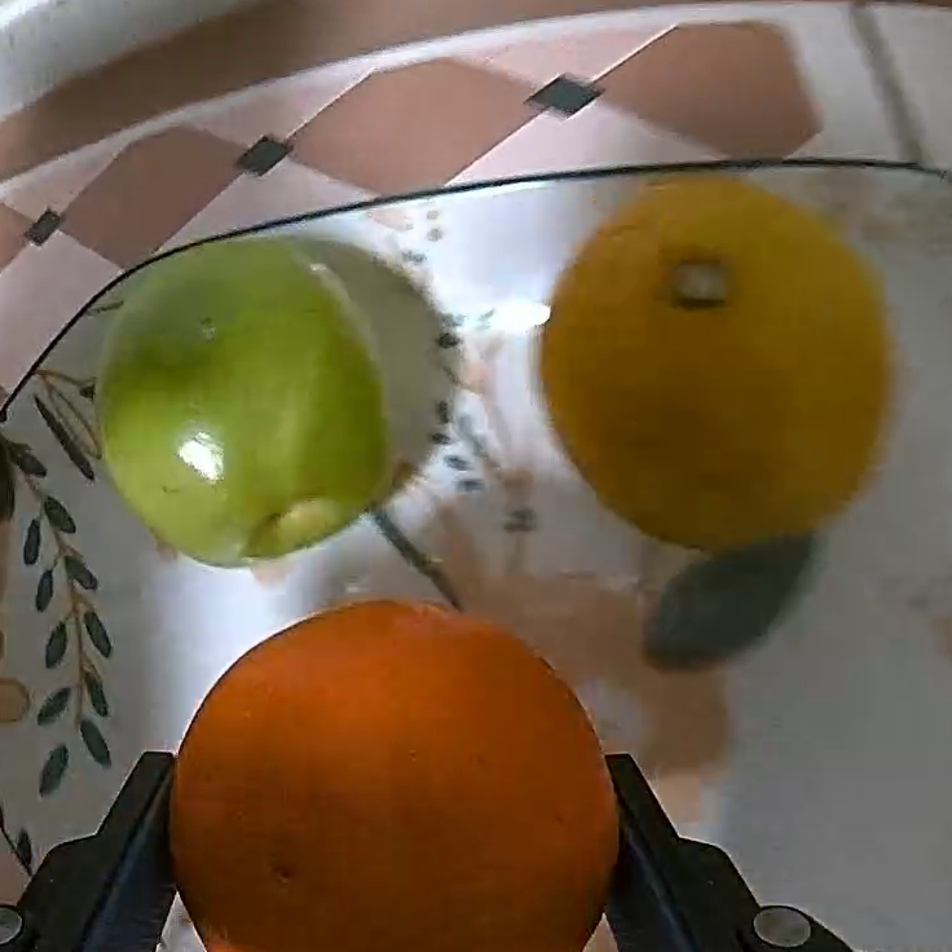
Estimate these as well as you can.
1. Using top-left origin pixel coordinates, which of the green apple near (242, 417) or the orange near (392, 790) has the maximum vertical coordinate?
the orange
2. A time-of-flight sensor at the camera times light round trips. Which gives the longer round trip: the orange near (392, 790) or the green apple?
the green apple
3. To make 'the green apple is ___ the camera than the orange near (392, 790)' true, which would you put in the blank, closer to or farther from?
farther from
4. If you pan a magnifier downward starting at the photo's top edge, which of the green apple or the orange near (392, 790) does it pass over first?
the green apple
5. Is the orange near (392, 790) the wrong answer to 'which is more to the right in this image, the orange near (392, 790) or the green apple?'
no
6. After rotating the image 180 degrees, does the green apple appear to the left of the orange near (392, 790)?
no
